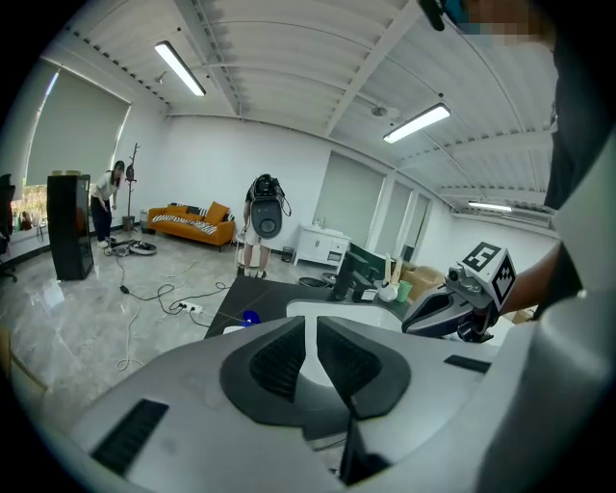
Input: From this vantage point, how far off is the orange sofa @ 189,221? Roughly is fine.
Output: Depth: 225 centimetres.
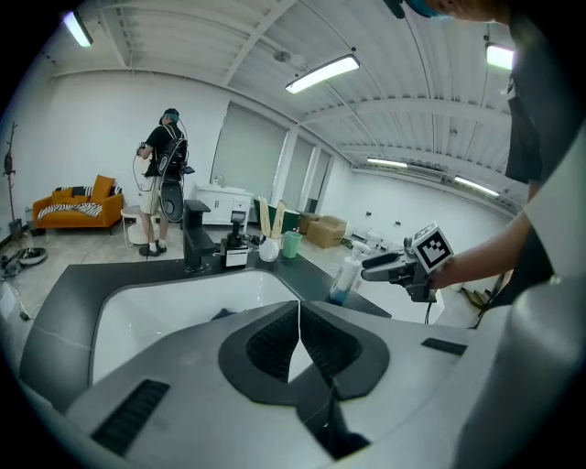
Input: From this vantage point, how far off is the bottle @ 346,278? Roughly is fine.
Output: Depth: 33 centimetres.
